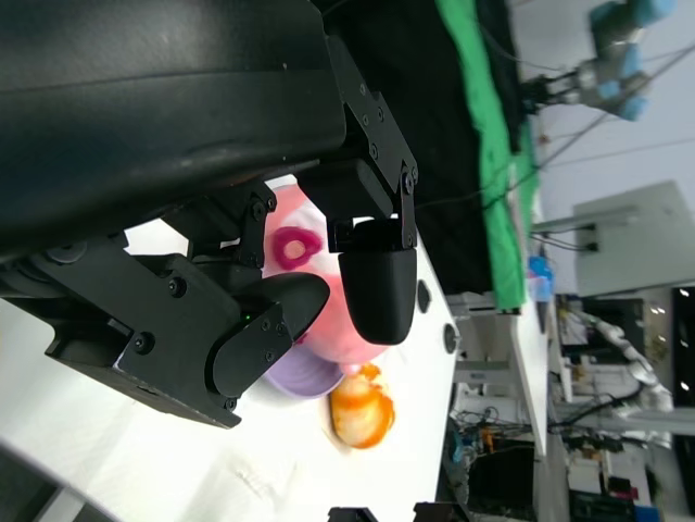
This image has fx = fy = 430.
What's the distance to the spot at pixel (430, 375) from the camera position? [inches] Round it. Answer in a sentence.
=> The spot at pixel (430, 375) sits 28 inches from the camera.
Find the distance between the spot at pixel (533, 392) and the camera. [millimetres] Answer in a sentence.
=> The camera is separated from the spot at pixel (533, 392) by 1282 millimetres.
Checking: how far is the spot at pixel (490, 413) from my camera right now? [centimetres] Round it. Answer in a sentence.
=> Relative to the camera, the spot at pixel (490, 413) sits at a depth of 246 centimetres.
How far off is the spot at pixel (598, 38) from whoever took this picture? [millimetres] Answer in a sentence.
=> The estimated depth of the spot at pixel (598, 38) from the camera is 979 millimetres.
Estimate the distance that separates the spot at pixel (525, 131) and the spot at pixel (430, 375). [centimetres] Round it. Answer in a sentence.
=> The Euclidean distance from the spot at pixel (525, 131) to the spot at pixel (430, 375) measures 94 centimetres.
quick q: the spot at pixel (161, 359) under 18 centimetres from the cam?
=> yep
